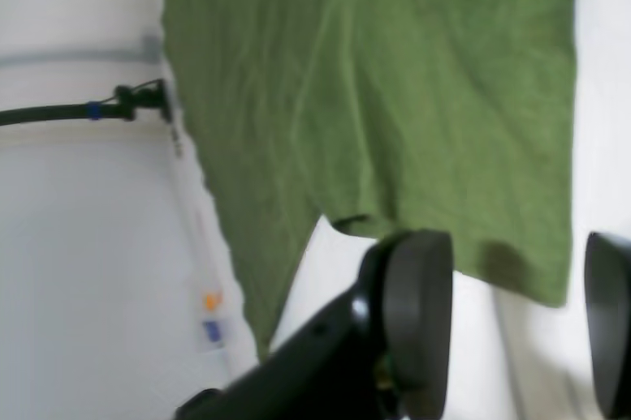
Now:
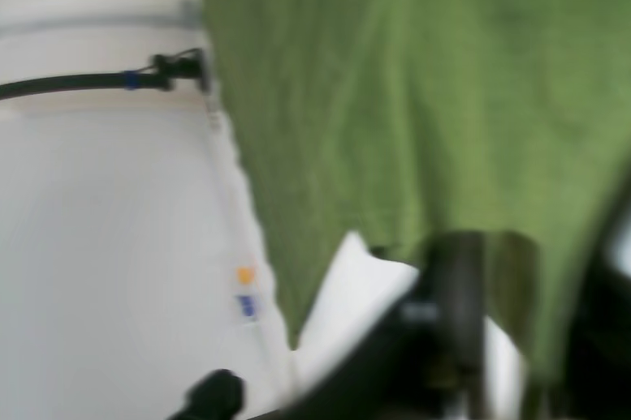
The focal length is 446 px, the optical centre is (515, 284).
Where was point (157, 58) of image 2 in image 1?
[119, 89]
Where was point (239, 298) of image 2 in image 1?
[205, 324]
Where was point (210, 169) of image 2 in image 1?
[175, 197]
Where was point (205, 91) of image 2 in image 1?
[169, 120]
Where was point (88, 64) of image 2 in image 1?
[51, 96]
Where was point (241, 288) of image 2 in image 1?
[207, 314]
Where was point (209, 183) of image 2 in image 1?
[173, 211]
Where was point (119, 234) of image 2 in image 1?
[79, 264]
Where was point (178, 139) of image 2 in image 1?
[142, 168]
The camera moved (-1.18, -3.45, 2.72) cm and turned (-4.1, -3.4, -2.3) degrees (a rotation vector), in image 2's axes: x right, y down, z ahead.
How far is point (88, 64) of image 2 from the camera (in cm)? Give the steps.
Same point in image 1: (51, 96)
Lens distortion: too large to triangulate
Estimated depth: about 78.4 cm
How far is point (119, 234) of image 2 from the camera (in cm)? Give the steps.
Same point in image 1: (79, 264)
Lens distortion: too large to triangulate
Estimated depth: about 83.4 cm
